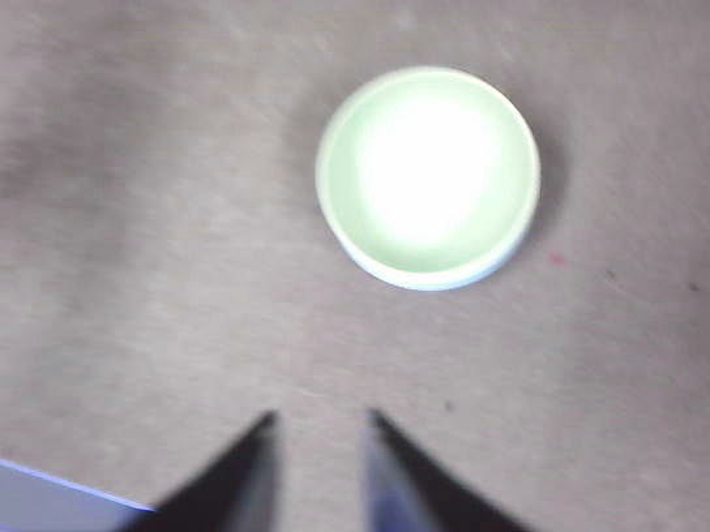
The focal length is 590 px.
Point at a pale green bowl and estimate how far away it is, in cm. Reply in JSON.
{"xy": [427, 171], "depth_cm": 45.4}
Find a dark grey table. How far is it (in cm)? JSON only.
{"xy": [93, 235], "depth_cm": 50.4}
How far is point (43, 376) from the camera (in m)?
0.478
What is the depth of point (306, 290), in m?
0.458
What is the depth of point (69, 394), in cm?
47.0
